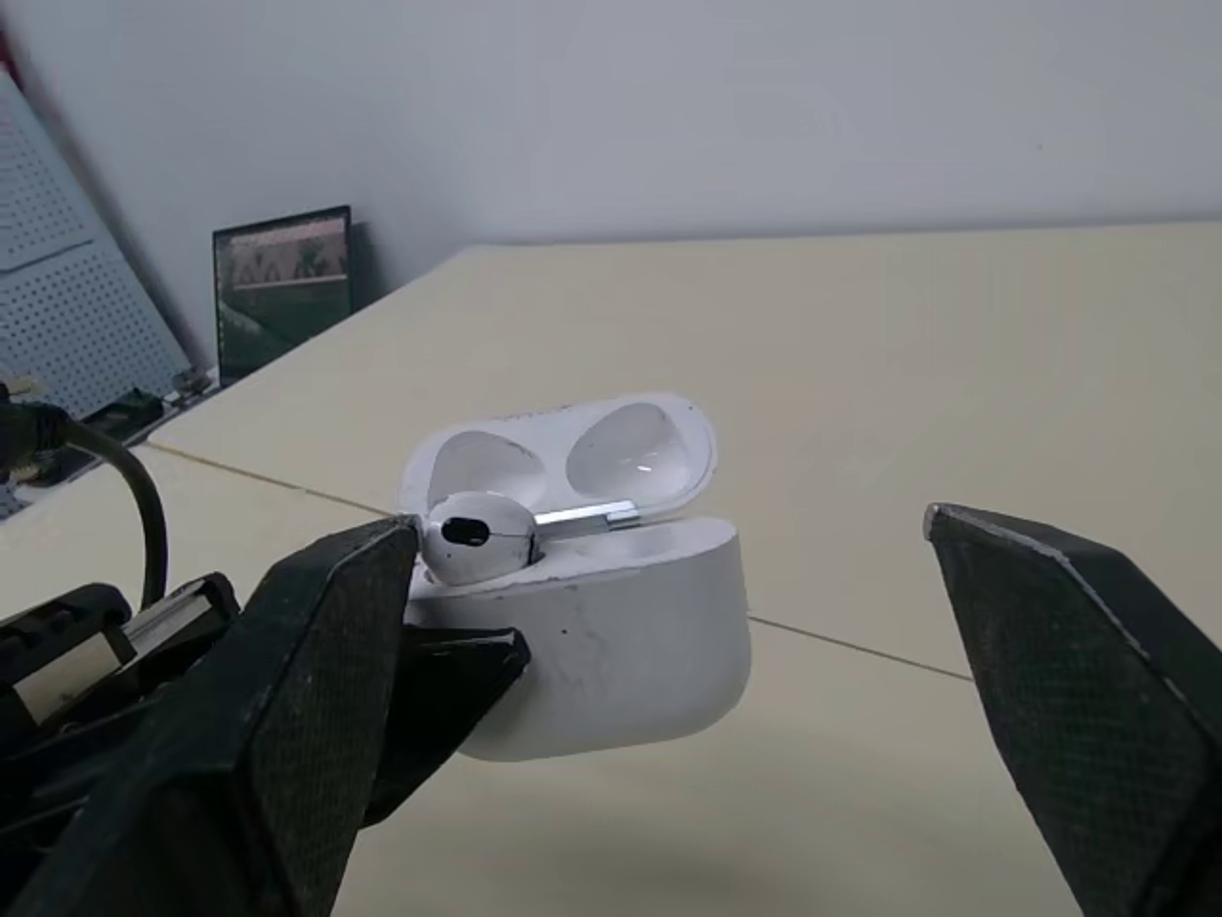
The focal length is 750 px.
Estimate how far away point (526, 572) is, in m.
0.106
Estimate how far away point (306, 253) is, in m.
0.973
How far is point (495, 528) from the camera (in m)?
0.104
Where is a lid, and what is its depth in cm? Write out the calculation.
Location: (642, 449)
Edges: (413, 454), (715, 454)
Apparent size = 715 - 413 = 302 px
Physical size: about 4.7 cm
Distance from the camera = focal length * physical size / apparent size = 750 * 4.7 / 302 = 11.7 cm
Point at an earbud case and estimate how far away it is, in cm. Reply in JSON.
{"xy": [631, 616], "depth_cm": 10.5}
